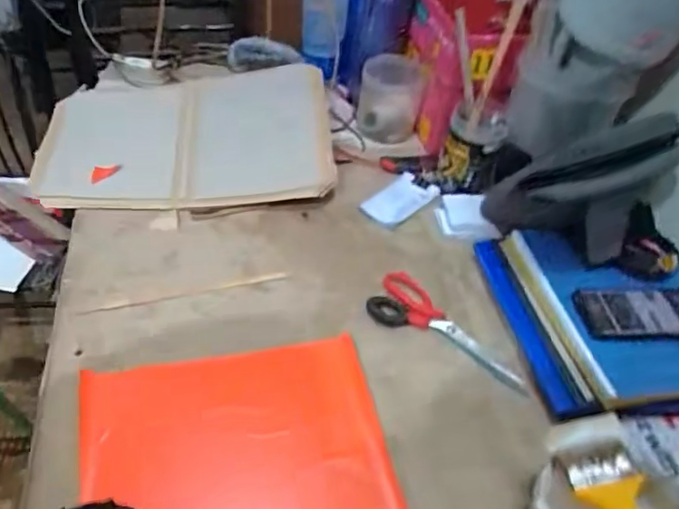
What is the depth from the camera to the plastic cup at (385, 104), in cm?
99.6
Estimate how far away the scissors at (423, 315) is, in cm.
71.8
